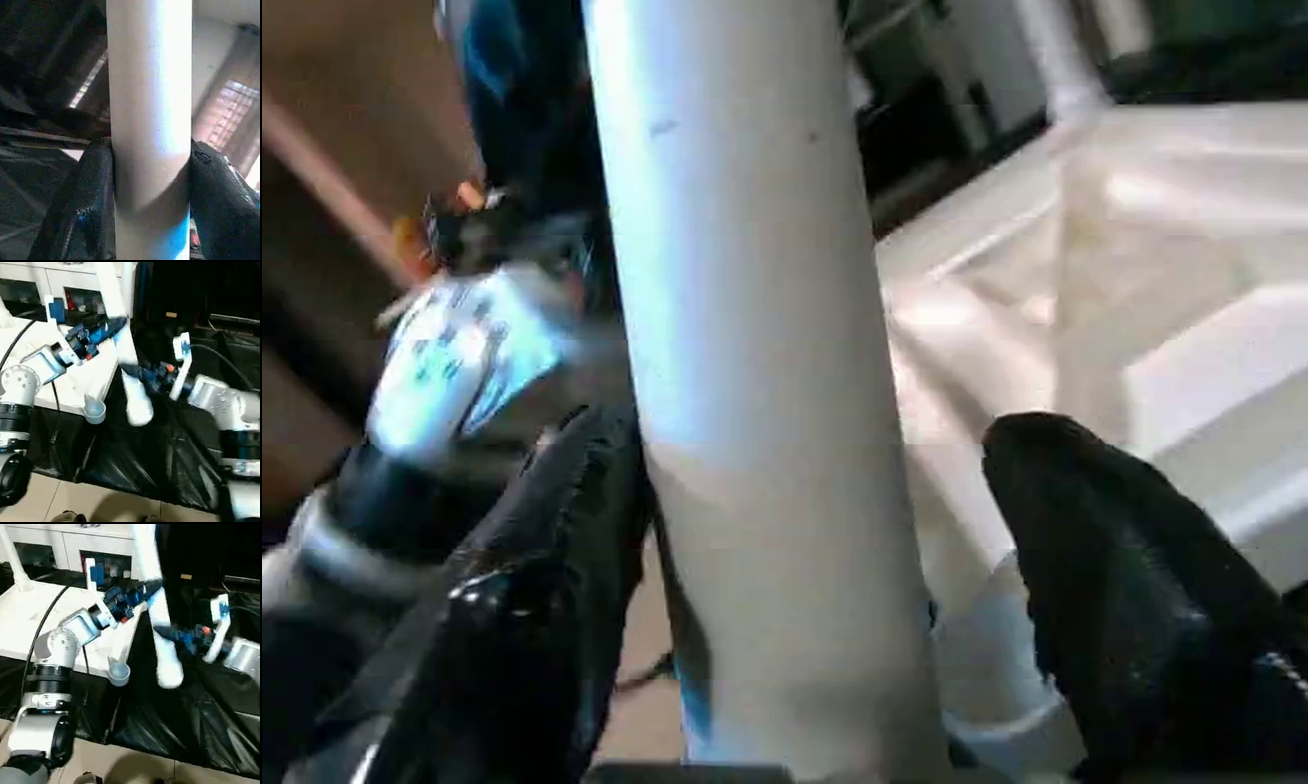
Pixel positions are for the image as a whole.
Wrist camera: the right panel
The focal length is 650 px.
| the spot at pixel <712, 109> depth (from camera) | 9.1 centimetres. |
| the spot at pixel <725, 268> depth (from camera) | 9.0 centimetres. |
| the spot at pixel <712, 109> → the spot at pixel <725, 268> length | 2.3 centimetres. |
